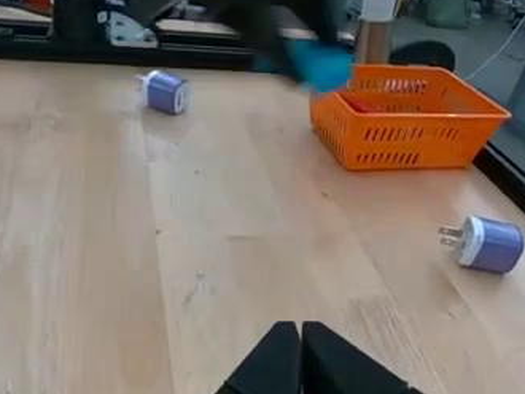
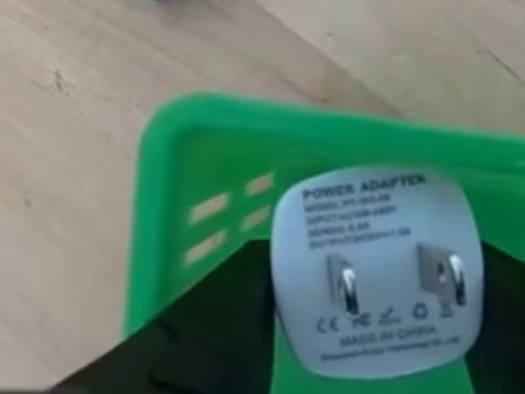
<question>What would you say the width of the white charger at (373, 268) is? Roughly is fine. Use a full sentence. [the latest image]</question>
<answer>The width of the white charger at (373, 268) is 0.03 m.</answer>
